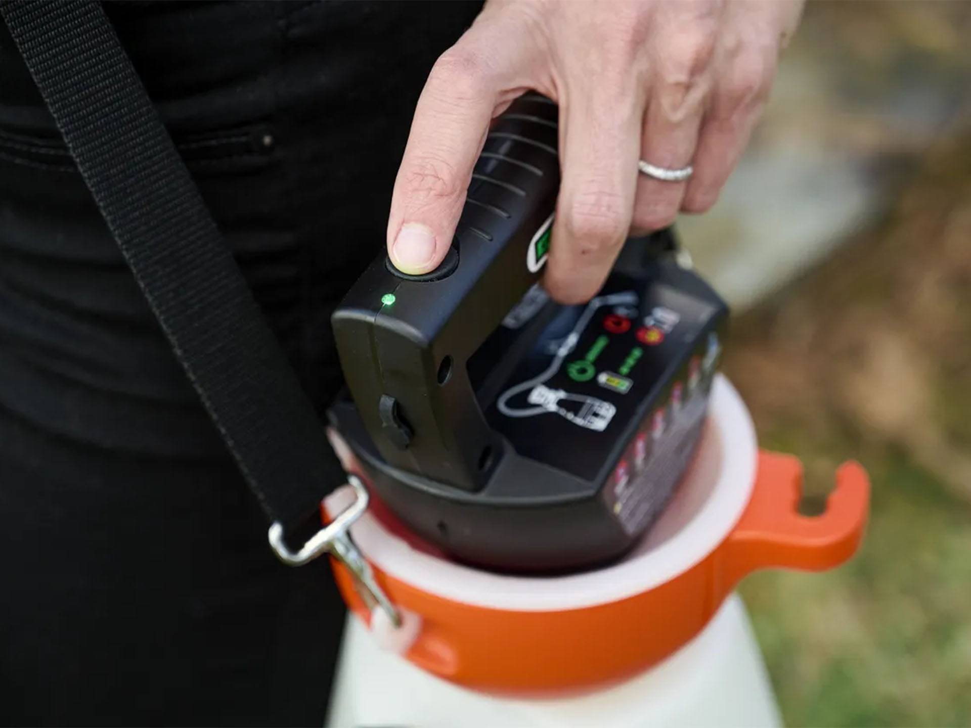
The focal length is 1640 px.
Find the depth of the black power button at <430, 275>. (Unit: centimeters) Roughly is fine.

46 centimeters

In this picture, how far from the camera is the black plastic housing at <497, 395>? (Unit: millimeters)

526 millimeters

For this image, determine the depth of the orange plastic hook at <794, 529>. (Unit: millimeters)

529 millimeters

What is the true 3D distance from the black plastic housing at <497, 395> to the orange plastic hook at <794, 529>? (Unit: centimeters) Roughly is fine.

11 centimeters

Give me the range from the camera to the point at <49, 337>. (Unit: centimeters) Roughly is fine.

55 centimeters

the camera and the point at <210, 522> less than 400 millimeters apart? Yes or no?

No

